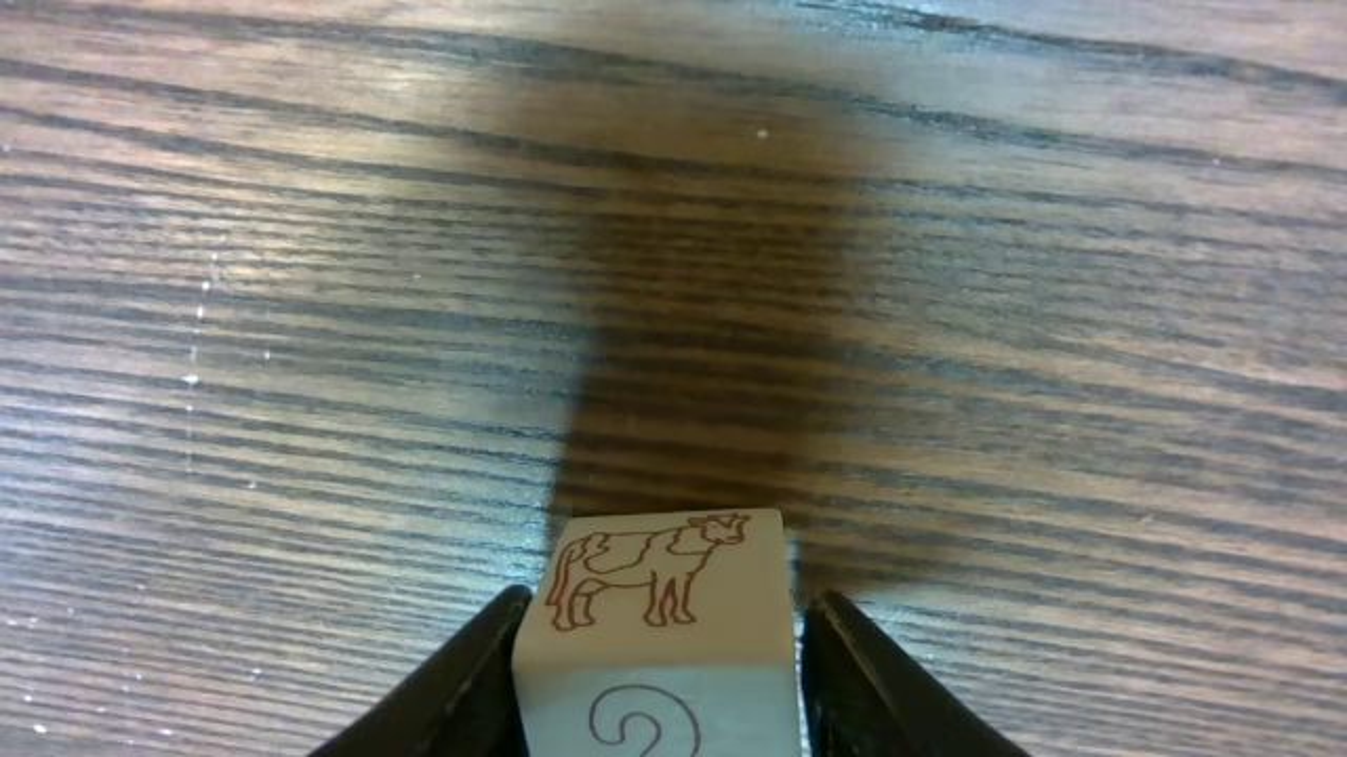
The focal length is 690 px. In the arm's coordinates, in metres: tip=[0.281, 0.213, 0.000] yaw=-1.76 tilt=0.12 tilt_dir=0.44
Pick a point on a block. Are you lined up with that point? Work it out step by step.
Block: pixel (657, 631)
Spot straight below the gripper: (666, 626)
Offset right in the picture: about 0.001 m
Offset up in the picture: about 0.012 m
Picture right, in the arm's axes = (cos(yaw), sin(yaw)) = (cos(-1.76), sin(-1.76)) = (-0.188, -0.982)
Picture up, in the arm's axes = (-sin(yaw), cos(yaw)) = (0.982, -0.188)
Move = offset right * picture right + offset up * picture up = 0.001 * (-0.188, -0.982) + 0.012 * (0.982, -0.188) = (0.012, -0.003) m
Target = tip + move = (0.281, 0.213) + (0.012, -0.003) = (0.293, 0.210) m
Distance to move = sqrt(0.012^2 + (-0.003)^2) = 0.012 m
Lined up (within 0.02 m)? 0.012 < 0.02, so yes
